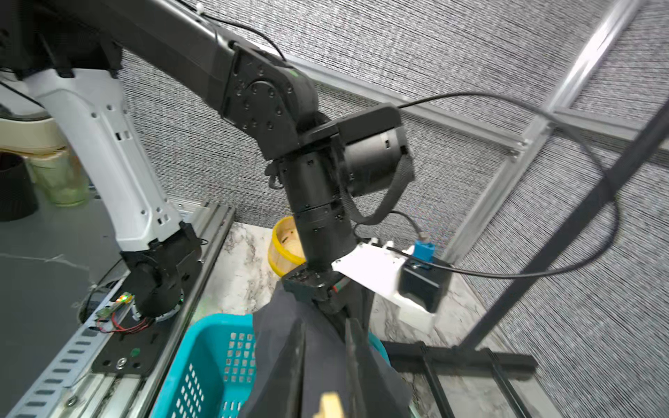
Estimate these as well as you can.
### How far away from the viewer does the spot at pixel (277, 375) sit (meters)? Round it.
The spot at pixel (277, 375) has a depth from the camera of 0.07 meters.

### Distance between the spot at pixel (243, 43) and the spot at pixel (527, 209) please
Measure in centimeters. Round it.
Measured in 3D, the distance from the spot at pixel (243, 43) to the spot at pixel (527, 209) is 78 centimeters.

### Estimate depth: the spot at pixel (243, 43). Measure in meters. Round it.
From the viewpoint of this photo, the spot at pixel (243, 43) is 0.20 meters away.

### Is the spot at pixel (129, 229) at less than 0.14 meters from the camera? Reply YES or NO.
NO

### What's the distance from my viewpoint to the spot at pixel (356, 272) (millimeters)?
The z-distance from the camera to the spot at pixel (356, 272) is 204 millimeters.

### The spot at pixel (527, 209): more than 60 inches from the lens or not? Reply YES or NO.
NO

